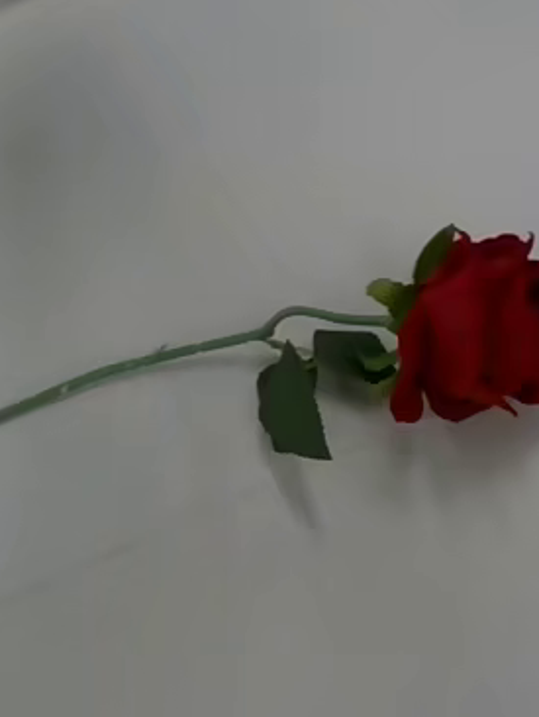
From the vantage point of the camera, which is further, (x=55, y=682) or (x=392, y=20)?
(x=392, y=20)

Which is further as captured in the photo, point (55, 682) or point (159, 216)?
point (159, 216)

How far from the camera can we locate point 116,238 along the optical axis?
459mm

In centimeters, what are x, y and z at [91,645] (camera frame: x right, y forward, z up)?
(-8.2, 34.8, -13.2)

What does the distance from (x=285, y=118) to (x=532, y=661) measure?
1.067 feet

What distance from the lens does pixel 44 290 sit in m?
0.456

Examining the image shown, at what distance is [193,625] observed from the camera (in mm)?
338

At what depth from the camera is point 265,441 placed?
0.369 metres

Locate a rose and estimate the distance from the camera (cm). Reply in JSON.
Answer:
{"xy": [485, 328], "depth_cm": 28.6}

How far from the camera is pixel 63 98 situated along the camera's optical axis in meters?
0.532

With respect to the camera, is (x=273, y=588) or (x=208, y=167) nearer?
(x=273, y=588)

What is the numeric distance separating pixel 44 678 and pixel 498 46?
410 millimetres

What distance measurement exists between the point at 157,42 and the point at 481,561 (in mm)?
402

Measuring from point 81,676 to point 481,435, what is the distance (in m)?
0.210

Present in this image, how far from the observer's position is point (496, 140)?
0.412m

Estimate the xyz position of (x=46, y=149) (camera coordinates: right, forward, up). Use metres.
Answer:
(-0.145, 0.514, 0.135)

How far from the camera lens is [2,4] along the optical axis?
607 millimetres

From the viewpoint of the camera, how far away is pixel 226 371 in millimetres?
394
